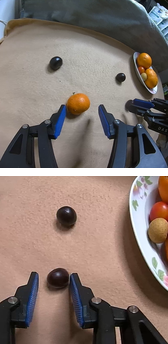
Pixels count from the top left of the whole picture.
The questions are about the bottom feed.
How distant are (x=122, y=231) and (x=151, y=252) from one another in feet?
0.152

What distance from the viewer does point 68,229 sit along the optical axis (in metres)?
0.150

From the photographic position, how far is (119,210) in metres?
0.154

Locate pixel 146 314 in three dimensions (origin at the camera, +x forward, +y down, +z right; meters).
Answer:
(0.129, 0.065, 0.078)

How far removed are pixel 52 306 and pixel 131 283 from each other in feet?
0.300

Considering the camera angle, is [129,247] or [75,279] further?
[129,247]

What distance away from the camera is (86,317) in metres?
0.074

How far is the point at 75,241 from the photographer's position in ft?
0.483

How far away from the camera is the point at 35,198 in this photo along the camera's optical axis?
0.525ft

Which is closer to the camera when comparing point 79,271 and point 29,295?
point 29,295

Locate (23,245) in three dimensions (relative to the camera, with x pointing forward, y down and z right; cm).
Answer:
(14.7, -1.8, -7.6)

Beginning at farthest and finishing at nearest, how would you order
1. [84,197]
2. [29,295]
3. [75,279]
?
[84,197] > [75,279] > [29,295]

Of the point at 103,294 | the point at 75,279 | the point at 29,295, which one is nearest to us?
the point at 29,295

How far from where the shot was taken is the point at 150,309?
0.130 meters

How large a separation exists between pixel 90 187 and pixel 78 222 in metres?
0.059

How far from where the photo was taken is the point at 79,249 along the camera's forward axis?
0.146 metres

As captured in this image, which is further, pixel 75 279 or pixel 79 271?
pixel 79 271

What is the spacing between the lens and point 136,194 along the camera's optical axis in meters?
0.130

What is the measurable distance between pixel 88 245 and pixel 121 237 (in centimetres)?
4.2

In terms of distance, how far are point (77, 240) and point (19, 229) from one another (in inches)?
3.17

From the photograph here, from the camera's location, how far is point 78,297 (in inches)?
3.56

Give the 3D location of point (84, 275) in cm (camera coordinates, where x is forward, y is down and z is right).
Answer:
(14.0, 1.6, 0.1)

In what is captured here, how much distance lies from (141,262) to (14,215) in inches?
7.15
